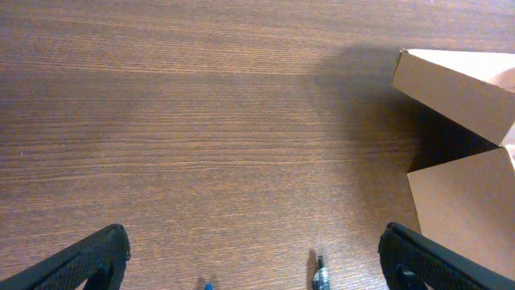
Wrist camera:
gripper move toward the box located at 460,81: Right by 17.0 centimeters / up by 2.5 centimeters / forward by 14.8 centimeters.
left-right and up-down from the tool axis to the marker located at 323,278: Right by 5.8 centimeters / down by 13.4 centimeters.
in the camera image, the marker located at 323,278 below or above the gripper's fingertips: Below.
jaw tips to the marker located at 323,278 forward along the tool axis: 8.4 centimeters.
